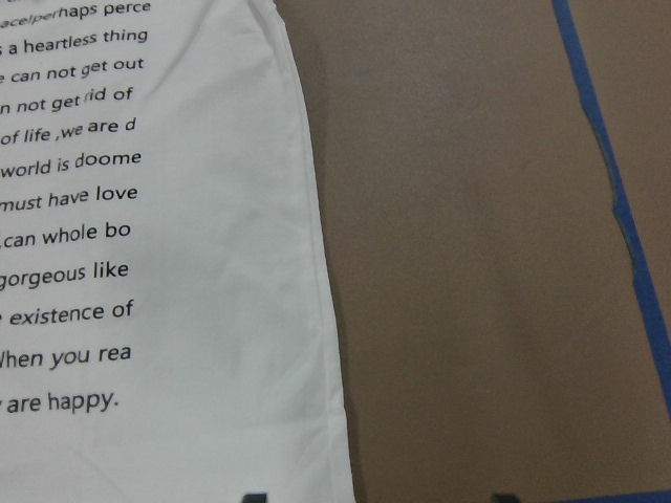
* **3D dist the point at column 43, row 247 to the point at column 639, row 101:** 345mm
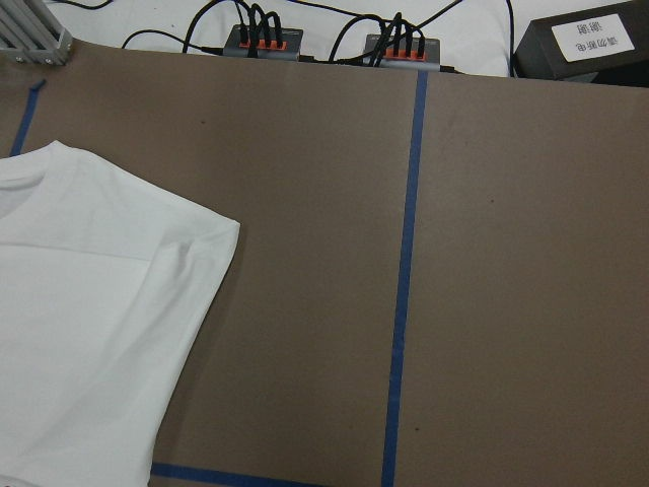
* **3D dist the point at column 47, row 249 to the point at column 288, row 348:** 249mm
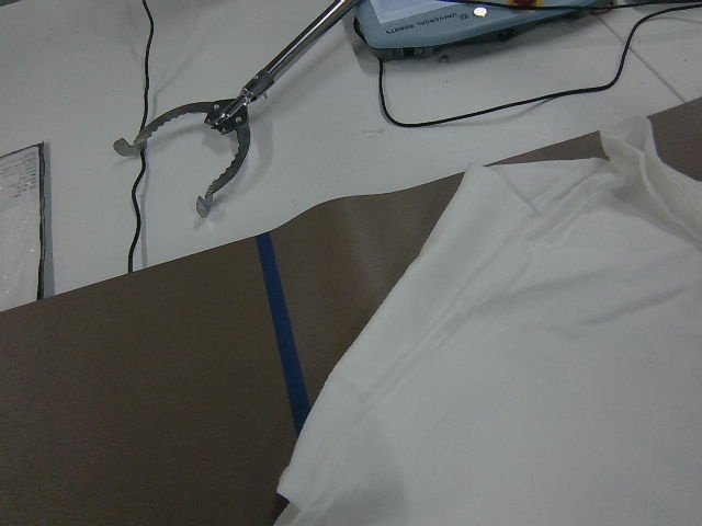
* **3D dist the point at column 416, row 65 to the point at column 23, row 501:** 525mm
